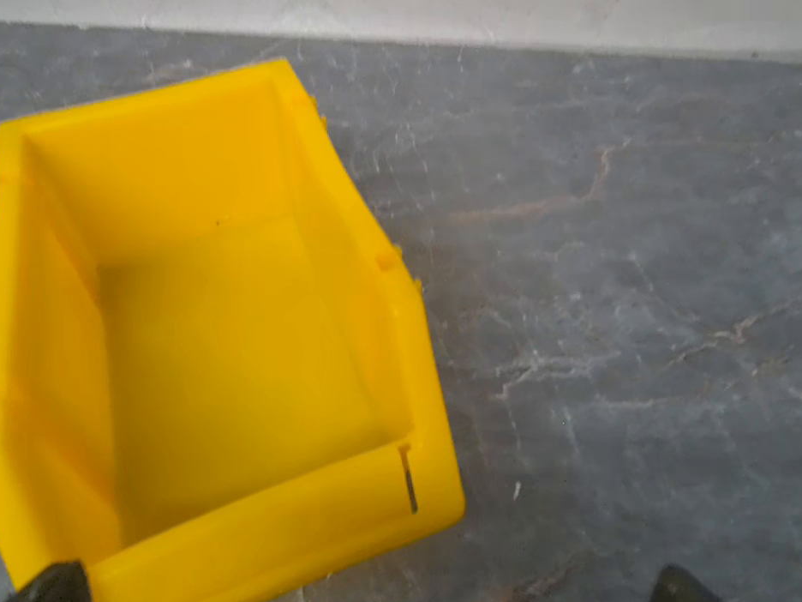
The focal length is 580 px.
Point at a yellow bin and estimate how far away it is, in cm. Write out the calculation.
Pixel: (210, 441)
Edges: (70, 109), (285, 591)
Span in pixels = sqrt((285 - 70)^2 + (591 - 109)^2) = 528 px
Real span ≈ 18.4 cm
Distance = focal length * real span / span in pixels = 580 * 18.4 / 528 = 20.2 cm
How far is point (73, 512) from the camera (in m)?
0.17
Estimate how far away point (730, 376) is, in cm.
23.5
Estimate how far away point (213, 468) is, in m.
0.22
